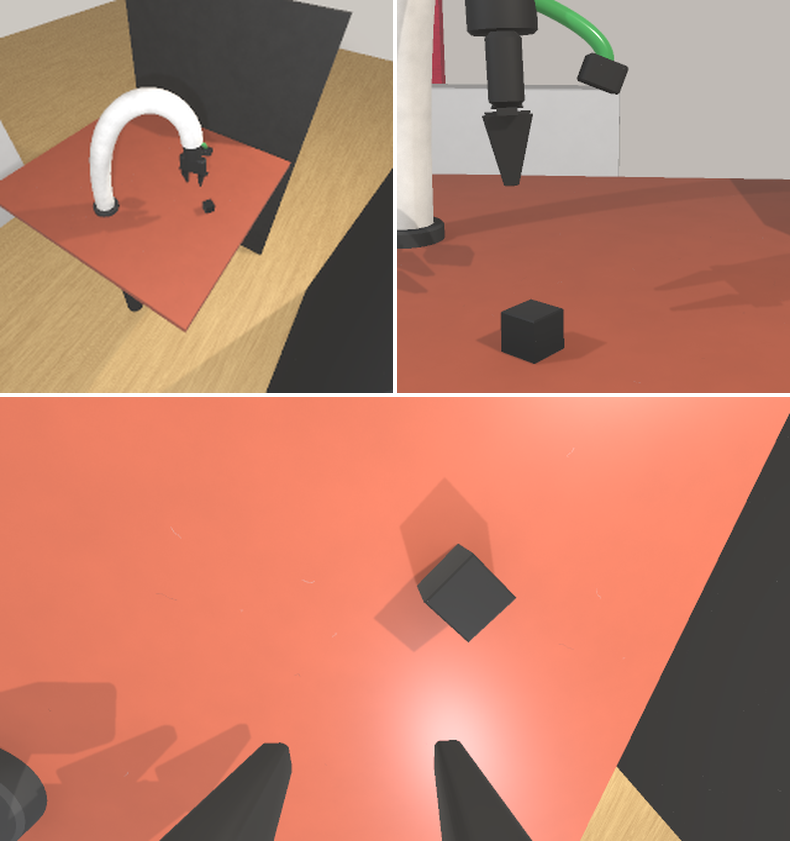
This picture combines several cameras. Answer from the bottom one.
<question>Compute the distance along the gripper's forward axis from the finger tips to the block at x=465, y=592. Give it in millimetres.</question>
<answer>95 millimetres.</answer>
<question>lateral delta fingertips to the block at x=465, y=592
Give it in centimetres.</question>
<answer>Right by 4.5 centimetres.</answer>
